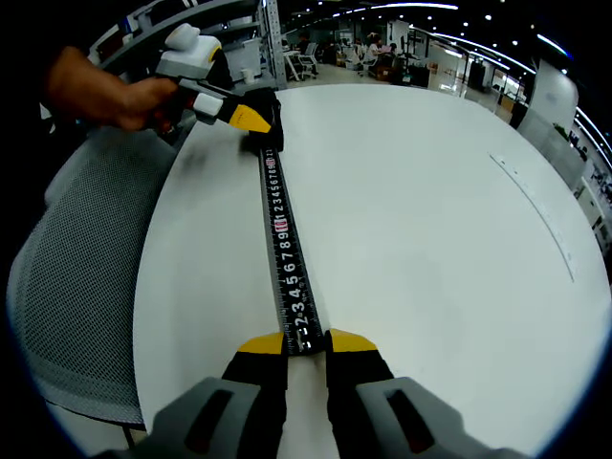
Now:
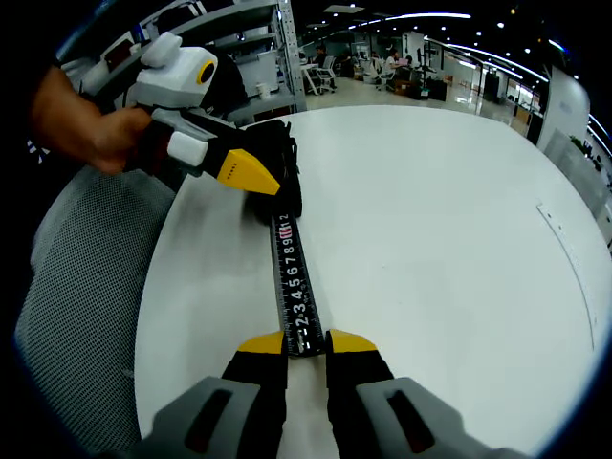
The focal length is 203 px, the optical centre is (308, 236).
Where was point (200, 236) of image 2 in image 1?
[203, 172]
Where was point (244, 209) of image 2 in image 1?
[238, 152]
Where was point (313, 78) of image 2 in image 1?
[295, 65]
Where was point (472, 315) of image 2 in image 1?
[418, 205]
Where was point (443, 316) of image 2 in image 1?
[391, 203]
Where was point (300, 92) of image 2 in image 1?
[282, 76]
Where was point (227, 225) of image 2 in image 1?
[225, 162]
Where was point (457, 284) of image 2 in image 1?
[402, 186]
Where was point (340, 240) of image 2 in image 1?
[311, 161]
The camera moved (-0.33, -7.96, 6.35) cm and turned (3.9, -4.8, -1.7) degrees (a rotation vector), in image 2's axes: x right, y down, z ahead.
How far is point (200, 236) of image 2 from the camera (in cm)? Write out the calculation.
In image 1: (203, 172)
Lens distortion: too large to triangulate
Depth by eye ≈ 20.8 cm
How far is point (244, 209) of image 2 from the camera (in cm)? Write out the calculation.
In image 1: (238, 152)
Lens distortion: too large to triangulate
Depth by eye ≈ 22.4 cm
